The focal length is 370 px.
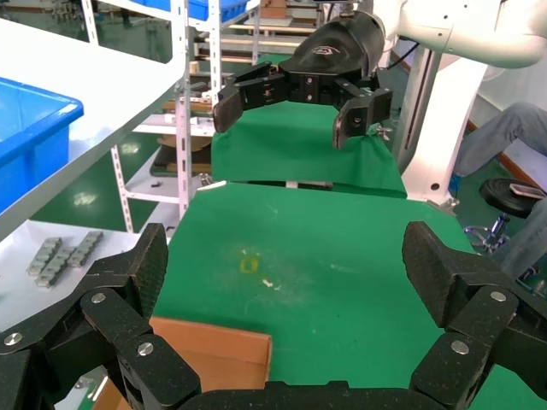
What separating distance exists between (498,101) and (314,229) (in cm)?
280.4

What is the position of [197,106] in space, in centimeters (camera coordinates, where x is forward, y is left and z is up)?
(158.4, 32.5, 42.3)

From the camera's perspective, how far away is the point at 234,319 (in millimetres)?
564

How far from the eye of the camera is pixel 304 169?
136.3 cm

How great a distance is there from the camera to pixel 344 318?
22.91 inches

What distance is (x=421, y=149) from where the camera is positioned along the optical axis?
1.80 metres

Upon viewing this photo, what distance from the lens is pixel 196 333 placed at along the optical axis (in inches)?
19.37

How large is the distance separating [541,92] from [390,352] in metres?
2.60

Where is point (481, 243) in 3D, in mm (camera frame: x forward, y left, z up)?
(1971, -1082, -203)

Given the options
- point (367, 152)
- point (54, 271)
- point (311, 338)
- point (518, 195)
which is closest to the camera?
point (311, 338)

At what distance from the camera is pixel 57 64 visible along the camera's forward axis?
0.59 m

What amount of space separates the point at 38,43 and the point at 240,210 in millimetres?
476

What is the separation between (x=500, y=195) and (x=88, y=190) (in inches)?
83.40

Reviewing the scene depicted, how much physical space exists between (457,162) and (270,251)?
167.1 centimetres

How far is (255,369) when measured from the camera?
495mm

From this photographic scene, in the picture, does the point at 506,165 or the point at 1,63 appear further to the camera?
the point at 506,165

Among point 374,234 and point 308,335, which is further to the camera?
point 374,234

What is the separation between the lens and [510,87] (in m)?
2.76

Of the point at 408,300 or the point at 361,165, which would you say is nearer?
the point at 408,300

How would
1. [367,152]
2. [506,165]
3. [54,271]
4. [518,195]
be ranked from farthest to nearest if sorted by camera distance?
[506,165] > [518,195] > [367,152] > [54,271]

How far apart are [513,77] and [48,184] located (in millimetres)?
3221

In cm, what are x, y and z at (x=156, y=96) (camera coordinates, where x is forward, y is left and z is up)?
(56.6, 18.0, 16.6)

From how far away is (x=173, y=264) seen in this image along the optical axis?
0.66 m
